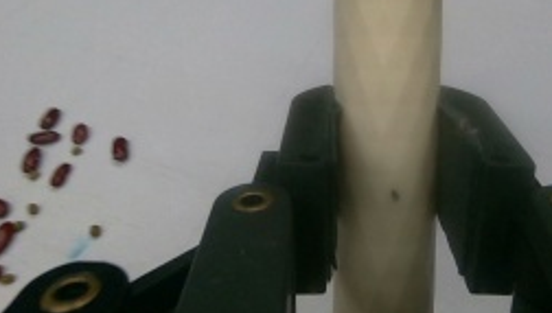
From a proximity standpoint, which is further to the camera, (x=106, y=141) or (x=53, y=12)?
(x=53, y=12)

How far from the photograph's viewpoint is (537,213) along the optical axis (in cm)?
6.8

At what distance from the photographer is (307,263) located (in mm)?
82

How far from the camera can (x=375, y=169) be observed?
9.1 cm

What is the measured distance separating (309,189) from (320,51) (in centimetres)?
22.7

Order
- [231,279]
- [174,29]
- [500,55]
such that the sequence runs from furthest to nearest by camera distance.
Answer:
[174,29]
[500,55]
[231,279]

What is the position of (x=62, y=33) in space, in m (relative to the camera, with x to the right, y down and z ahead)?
(-0.148, -0.087, 0.350)

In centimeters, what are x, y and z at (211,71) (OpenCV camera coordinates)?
(-3.9, -5.3, 29.8)

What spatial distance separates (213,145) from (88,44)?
5.56 inches

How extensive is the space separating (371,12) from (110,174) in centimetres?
20.2

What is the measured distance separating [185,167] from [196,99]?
5.0 cm

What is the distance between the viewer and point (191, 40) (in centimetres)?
32.1

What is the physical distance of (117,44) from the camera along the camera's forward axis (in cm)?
33.2

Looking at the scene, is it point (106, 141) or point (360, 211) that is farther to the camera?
point (106, 141)

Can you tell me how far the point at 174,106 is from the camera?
0.28m

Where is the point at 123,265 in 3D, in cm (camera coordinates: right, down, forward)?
(-6.5, 4.7, 22.3)

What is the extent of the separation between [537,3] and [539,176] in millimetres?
146

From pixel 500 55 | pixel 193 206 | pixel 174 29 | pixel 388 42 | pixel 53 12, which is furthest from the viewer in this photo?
pixel 53 12

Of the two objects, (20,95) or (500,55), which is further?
(20,95)

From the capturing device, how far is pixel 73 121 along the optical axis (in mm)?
289

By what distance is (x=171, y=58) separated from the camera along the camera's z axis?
313 millimetres

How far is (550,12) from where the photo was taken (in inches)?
11.10
